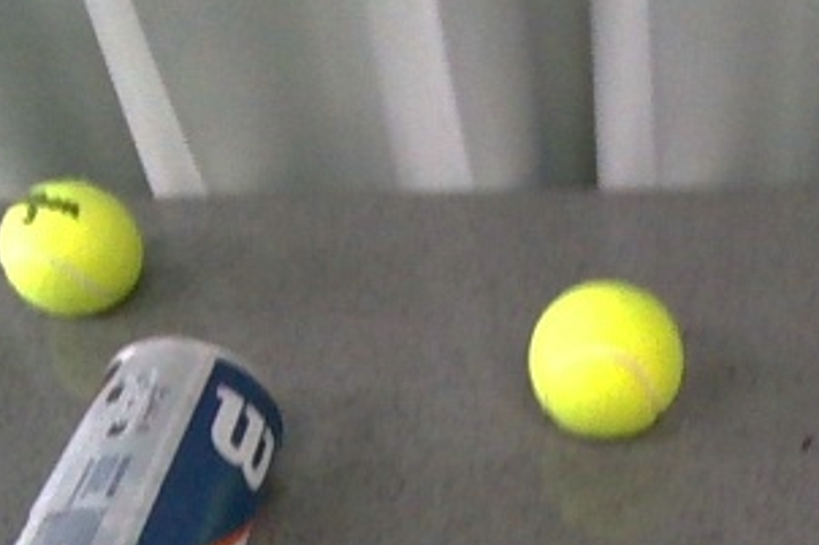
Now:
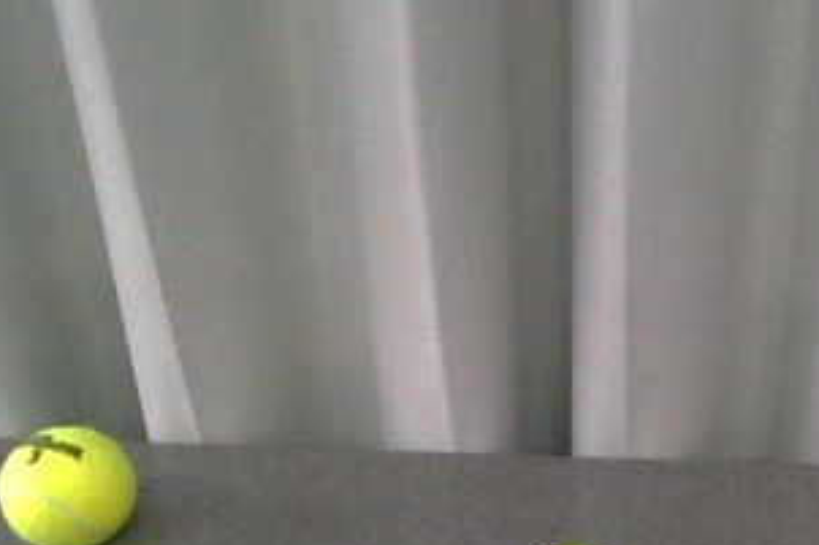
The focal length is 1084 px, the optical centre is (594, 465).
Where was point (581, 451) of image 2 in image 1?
[608, 181]
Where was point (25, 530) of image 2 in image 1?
[33, 294]
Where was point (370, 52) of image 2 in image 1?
out of view
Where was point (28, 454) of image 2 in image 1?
[23, 213]
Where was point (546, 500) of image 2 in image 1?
[572, 237]
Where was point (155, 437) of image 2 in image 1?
[159, 192]
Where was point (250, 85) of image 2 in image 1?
out of view
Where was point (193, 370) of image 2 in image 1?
[189, 114]
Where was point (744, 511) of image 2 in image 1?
[783, 239]
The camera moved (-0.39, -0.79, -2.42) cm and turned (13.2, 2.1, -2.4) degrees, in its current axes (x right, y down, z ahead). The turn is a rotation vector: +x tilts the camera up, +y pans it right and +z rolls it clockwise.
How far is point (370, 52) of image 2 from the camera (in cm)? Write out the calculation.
Match in image 1: out of view, so can't triangulate
Depth by eye ≈ 56.8 cm
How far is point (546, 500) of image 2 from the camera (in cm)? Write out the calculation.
Match in image 1: (572, 237)
Lens distortion: small
Corrected for the turn = (572, 237) rotated by (-13.2, -2.1, 2.4) degrees = (537, 488)
Parallax in y = 488 - 500 = -12 px
Pixels from centre = 488 - 465 = 23 px
Depth = (focal length × move down - pixels from centre × move ahead) / parallax = (1084 × (-0.79) - 23 × (-2.42)) / (-12) = (-856.36 - (-55.66)) / (-12) = -800.7 / (-12) = 66.7 cm
